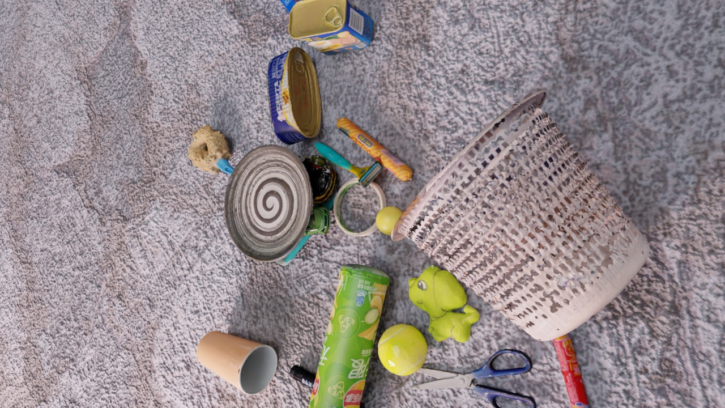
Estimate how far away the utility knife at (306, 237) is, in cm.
81.7
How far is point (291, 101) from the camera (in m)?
0.79
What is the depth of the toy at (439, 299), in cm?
67.9
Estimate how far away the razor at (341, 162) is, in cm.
77.7
